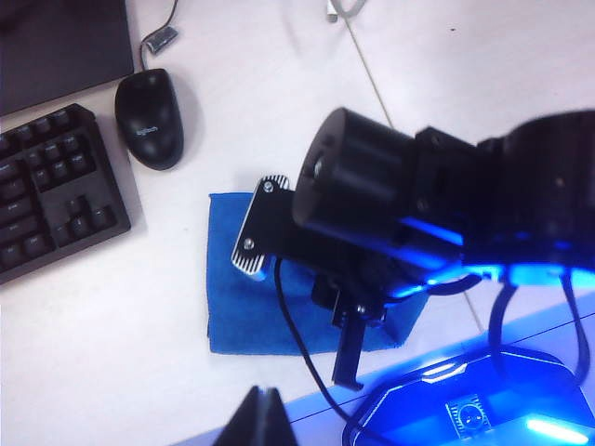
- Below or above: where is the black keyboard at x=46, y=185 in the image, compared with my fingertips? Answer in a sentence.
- In the image, the black keyboard at x=46, y=185 is above the fingertips.
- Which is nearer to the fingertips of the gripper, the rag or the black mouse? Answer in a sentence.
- Of the rag and the black mouse, the manipulator's fingertips sit nearer to the rag.
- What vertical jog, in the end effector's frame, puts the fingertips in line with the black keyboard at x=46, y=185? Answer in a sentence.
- The TCP, moving up or down in the gripper's own frame to center on the black keyboard at x=46, y=185, needs to go 3.3 in down.
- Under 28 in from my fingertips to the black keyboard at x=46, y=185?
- yep
